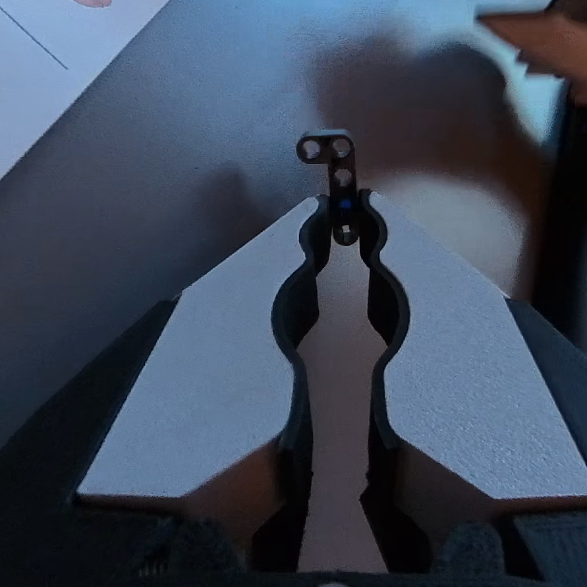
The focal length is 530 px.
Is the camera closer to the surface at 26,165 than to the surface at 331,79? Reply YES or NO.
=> YES
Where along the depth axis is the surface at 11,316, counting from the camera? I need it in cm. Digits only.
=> 10.3
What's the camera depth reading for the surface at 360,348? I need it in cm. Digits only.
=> 17.2
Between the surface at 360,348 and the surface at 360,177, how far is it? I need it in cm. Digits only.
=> 5.8
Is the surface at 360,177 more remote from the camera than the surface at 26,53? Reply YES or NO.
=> YES
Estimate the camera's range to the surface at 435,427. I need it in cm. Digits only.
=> 7.3
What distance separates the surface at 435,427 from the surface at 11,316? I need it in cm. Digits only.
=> 7.8
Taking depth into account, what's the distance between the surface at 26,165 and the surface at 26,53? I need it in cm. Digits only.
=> 2.1
